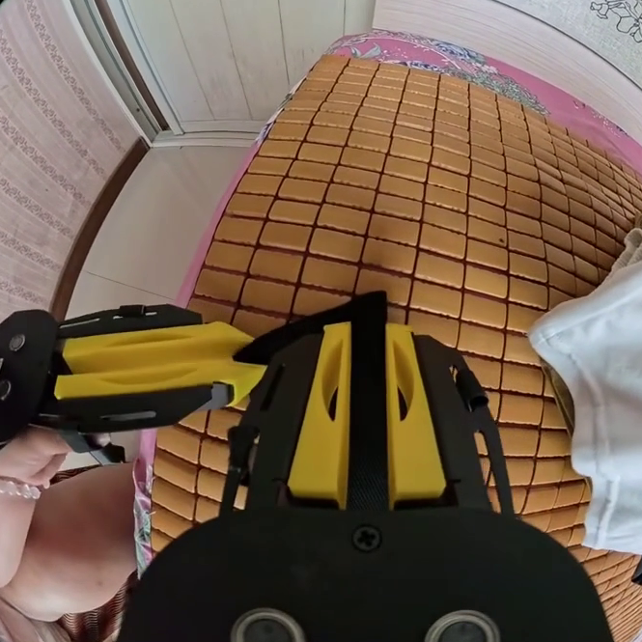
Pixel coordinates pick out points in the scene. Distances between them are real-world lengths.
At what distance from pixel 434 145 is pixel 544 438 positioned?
1.175 ft

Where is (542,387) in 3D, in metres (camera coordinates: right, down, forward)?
(0.214, 0.067, 0.201)

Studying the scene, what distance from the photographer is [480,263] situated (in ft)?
0.769

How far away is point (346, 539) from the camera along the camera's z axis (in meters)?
0.043

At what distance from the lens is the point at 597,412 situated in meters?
0.113

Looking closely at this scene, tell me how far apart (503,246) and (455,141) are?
0.159 meters

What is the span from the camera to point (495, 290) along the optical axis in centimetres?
22.6

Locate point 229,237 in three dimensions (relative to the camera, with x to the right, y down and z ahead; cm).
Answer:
(-9.6, -8.4, 26.5)

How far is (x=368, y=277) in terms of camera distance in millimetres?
242

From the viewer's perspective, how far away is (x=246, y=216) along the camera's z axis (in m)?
0.271

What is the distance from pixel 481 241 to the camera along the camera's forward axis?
239 mm

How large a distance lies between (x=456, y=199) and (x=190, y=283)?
0.956 ft

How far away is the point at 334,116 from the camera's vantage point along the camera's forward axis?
29.5 centimetres

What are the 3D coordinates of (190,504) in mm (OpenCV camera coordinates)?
(-132, 171, 211)

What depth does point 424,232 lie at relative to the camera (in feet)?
0.808

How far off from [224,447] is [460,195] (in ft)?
1.139

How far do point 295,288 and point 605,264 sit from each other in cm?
38.3

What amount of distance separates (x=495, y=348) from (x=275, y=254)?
22.9cm
